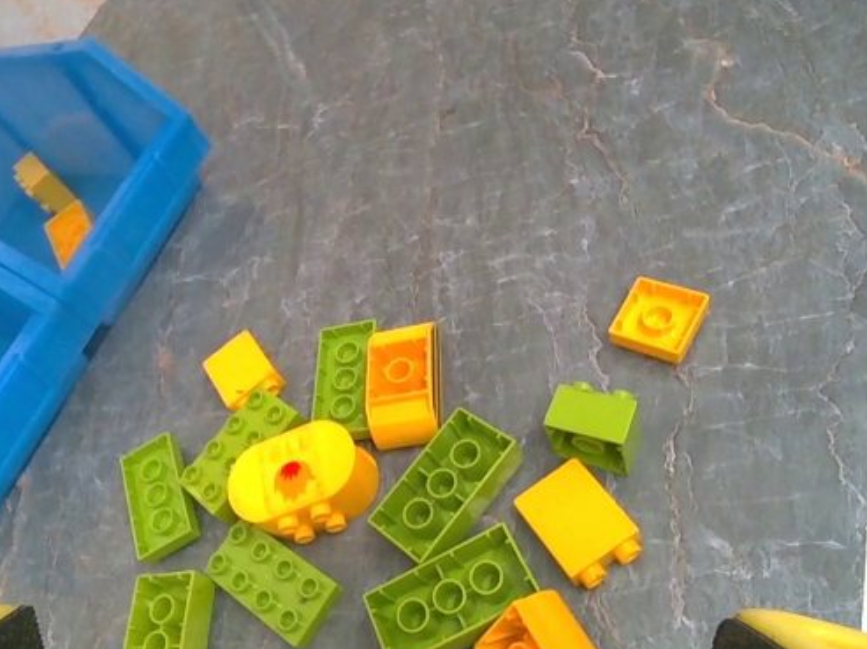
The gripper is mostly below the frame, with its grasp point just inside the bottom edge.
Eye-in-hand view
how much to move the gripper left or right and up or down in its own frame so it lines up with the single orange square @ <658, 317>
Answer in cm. 12.3 centimeters right, then 3.4 centimeters down
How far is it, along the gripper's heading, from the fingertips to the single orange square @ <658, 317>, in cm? ~21.7 centimeters
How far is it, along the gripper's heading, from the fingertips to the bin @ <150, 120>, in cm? ~41.5 centimeters
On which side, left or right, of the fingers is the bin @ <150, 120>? left
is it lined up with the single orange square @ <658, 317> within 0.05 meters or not no
